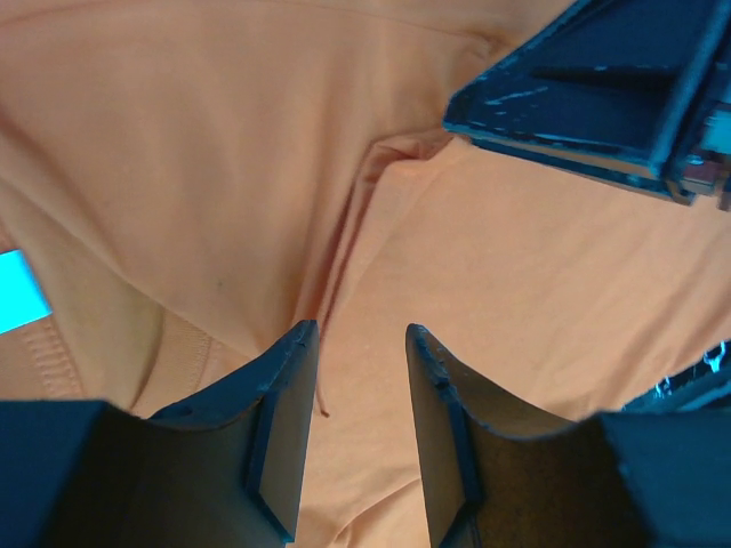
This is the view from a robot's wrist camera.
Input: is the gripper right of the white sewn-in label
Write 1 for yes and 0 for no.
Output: 1
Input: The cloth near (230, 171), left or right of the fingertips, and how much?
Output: 5.3 cm left
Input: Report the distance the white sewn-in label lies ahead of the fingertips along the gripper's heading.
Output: About 1.2 cm
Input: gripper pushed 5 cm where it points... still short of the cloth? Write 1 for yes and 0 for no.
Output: 1
